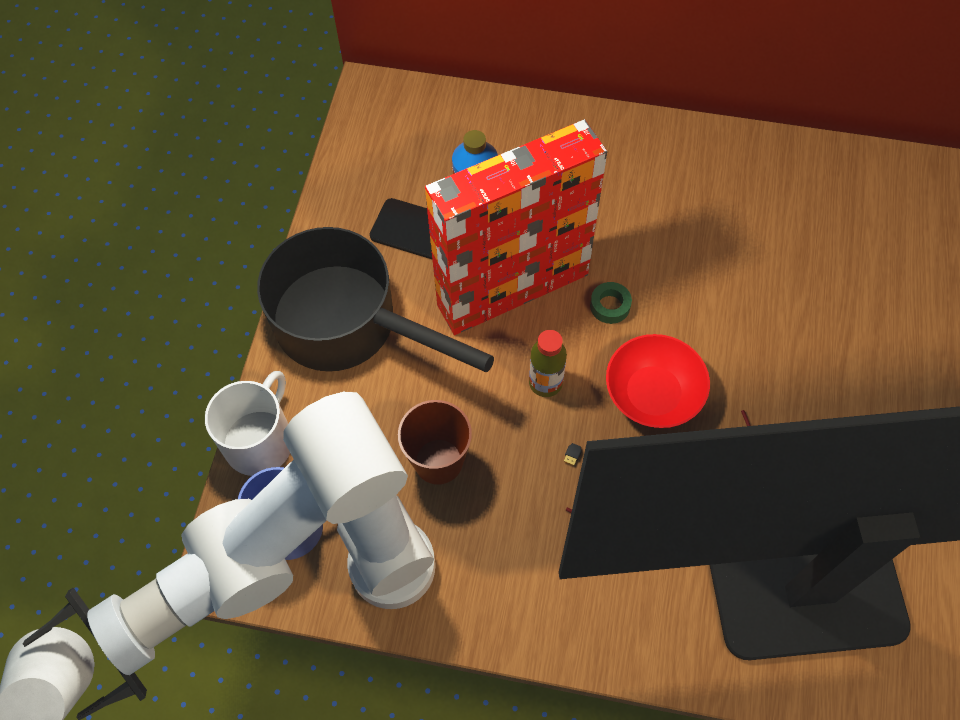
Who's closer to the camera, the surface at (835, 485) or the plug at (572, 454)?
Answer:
The surface at (835, 485)
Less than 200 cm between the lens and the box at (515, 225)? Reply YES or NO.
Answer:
YES
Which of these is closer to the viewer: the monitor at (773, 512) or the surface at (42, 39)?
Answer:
The monitor at (773, 512)
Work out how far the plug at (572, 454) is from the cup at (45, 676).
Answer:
About 66 cm
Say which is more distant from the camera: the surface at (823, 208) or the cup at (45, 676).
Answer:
The surface at (823, 208)
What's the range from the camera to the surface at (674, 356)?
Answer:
About 135 cm
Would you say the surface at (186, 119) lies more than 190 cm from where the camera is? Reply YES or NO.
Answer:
YES
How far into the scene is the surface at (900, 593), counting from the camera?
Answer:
About 121 cm
